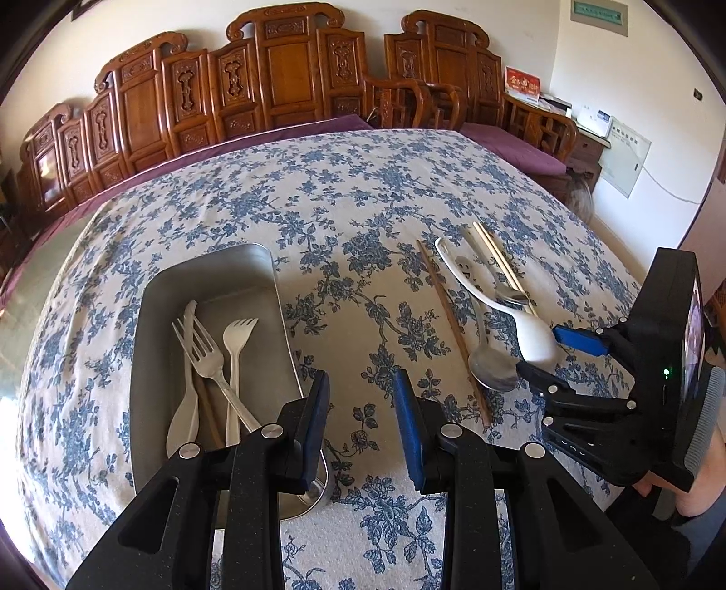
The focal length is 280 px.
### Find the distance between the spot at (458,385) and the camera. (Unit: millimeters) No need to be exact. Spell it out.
Two hundred four millimetres

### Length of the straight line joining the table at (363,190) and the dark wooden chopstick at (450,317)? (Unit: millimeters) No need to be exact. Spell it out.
Two hundred forty-three millimetres

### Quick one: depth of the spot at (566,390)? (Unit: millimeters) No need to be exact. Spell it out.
One hundred fifty-one millimetres

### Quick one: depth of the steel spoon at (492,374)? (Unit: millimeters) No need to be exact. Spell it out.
One hundred ninety-seven millimetres

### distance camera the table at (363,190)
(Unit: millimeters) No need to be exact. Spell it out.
Three hundred eighty-five millimetres

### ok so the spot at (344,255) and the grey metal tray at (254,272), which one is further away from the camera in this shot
The spot at (344,255)

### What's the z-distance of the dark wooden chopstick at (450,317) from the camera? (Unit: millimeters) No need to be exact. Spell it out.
Two hundred forty-three millimetres

